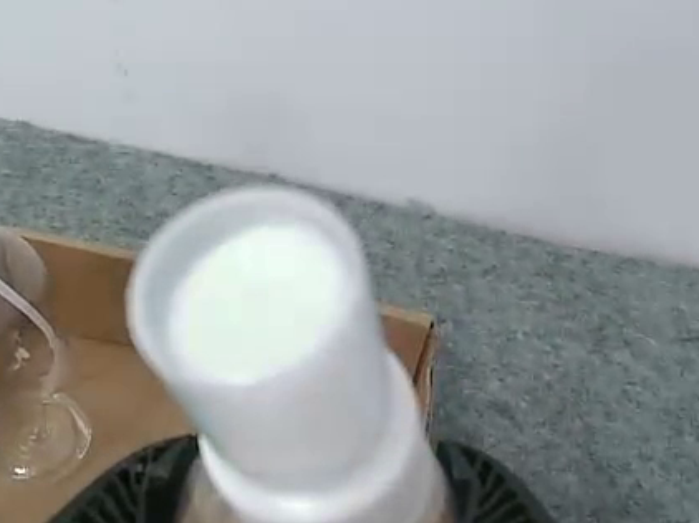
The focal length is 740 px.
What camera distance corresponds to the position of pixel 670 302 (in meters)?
0.32

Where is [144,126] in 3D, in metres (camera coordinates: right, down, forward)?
(-0.097, -0.064, 0.353)

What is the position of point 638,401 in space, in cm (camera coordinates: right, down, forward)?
(11.0, 5.4, 28.9)

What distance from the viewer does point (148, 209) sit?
328 mm

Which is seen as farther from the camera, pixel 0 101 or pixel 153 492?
pixel 0 101

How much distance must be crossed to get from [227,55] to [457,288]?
13.7 cm

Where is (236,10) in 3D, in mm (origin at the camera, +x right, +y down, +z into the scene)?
(-45, -99, 300)

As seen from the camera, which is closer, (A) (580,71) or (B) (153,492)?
(B) (153,492)

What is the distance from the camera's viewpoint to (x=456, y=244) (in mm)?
329

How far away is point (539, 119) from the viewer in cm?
31.0

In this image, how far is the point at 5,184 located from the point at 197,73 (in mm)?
100

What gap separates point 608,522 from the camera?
259mm

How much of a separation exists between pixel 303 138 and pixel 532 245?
112mm

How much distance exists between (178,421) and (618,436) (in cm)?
16.2

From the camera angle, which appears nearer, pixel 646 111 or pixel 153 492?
pixel 153 492

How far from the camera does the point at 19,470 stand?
24.5 cm

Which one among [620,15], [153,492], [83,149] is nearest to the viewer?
[153,492]

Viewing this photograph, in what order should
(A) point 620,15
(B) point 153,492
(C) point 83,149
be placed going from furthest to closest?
(C) point 83,149 > (A) point 620,15 > (B) point 153,492

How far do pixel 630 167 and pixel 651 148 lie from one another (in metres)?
0.01

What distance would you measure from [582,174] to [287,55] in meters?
0.13

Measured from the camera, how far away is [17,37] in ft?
1.08

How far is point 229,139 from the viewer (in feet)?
1.15

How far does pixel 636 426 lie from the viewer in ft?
0.93
